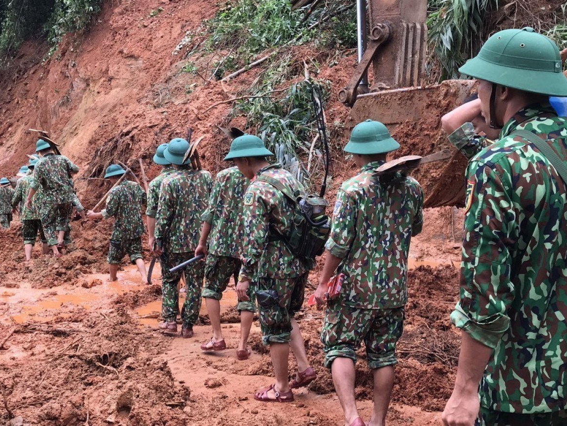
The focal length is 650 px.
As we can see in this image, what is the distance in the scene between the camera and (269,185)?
5.12 m

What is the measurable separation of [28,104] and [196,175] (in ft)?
55.3

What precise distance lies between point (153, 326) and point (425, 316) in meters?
3.23

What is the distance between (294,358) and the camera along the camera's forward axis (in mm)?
6325

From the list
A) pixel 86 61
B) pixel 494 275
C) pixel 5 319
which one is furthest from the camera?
pixel 86 61

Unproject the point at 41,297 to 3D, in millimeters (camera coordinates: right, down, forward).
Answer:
(-3549, 1233, 9519)

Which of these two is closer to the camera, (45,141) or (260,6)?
(45,141)

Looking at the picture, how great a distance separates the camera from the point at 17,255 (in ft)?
41.1

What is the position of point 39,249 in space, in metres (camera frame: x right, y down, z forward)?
(-4.99, 0.75, 13.29)

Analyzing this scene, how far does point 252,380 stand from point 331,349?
1678 millimetres

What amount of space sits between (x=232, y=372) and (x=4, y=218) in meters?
11.6

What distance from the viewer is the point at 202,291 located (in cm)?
706

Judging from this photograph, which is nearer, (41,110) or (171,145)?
(171,145)

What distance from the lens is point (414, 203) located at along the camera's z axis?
4.44 m

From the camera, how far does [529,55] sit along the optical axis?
2286mm

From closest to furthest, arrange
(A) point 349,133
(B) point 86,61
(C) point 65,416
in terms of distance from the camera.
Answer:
1. (C) point 65,416
2. (A) point 349,133
3. (B) point 86,61

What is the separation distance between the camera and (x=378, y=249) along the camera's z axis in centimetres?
431

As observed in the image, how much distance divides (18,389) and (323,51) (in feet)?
36.4

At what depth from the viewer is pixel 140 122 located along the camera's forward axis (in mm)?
16066

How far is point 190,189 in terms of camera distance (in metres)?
7.40

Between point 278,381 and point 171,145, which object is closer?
point 278,381

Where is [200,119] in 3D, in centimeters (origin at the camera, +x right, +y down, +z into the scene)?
(-191, -214, 1490)

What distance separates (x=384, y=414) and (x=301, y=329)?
2.71 metres
